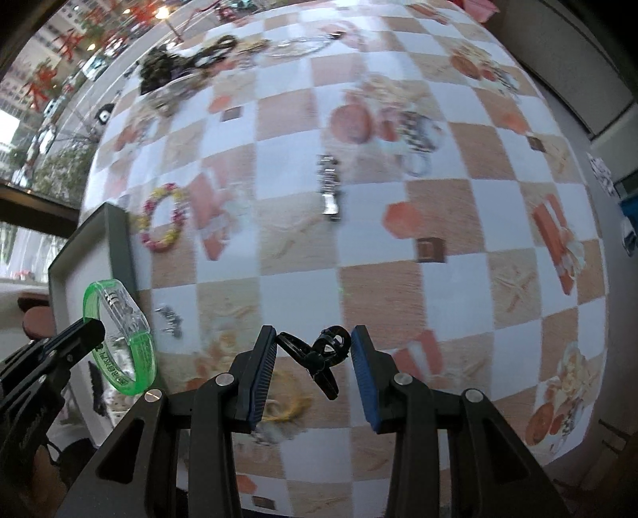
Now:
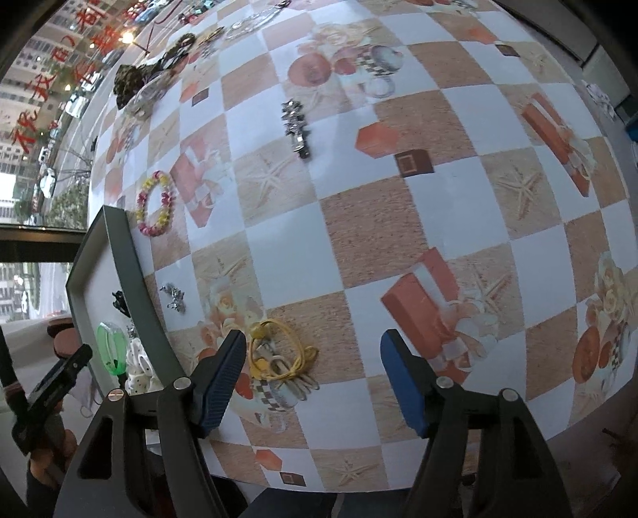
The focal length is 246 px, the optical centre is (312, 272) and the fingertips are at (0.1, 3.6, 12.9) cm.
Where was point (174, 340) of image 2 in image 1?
[162, 361]
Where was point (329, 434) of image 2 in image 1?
[306, 470]
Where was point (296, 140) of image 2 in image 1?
[327, 202]
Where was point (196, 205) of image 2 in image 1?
[209, 235]
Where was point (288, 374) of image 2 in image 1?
[281, 417]
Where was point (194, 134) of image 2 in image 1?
[218, 155]
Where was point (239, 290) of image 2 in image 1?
[243, 333]
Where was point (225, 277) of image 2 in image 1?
[231, 317]
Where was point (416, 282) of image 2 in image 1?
[410, 356]
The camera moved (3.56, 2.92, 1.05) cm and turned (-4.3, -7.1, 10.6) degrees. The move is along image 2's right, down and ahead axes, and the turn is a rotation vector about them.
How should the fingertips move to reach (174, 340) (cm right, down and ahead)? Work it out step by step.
Same point in image 1: (162, 361)
Lens distortion: noticeable, but triangulation still works here
Corrected for the turn = (162, 361) rotated by (4.3, 7.1, -10.6) degrees = (219, 357)
Disparity in x = 219 - 174 = 45 px
Pixels from centre = 219 - 312 = -93 px
Depth = (focal length × move right - pixels from centre × move ahead) / disparity = (246 × 3.56 - (-93) × 1.05) / 45 = (875.76 - (-97.65)) / 45 = 973.41 / 45 = 21.6 cm
Right of the camera ≈ -14.2 cm
Down from the camera ≈ 7.0 cm
Offset = (right, down, depth) - fingertips = (-14.2, 7.0, 21.6) - (0.1, 3.6, 12.9) = (-14.3, 3.4, 8.7) cm
Between the fingers? no
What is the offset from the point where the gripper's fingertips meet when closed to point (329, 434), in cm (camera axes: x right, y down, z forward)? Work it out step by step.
Same point in image 1: (306, 470)
Lens distortion: too large to triangulate
Estimated depth ≈ 17.2 cm
Right of the camera ≈ 1.4 cm
Down from the camera ≈ 13.6 cm
Offset = (right, down, depth) - fingertips = (1.4, 13.6, 17.2) - (0.1, 3.6, 12.9) = (1.3, 10.0, 4.3) cm
Between the fingers? no
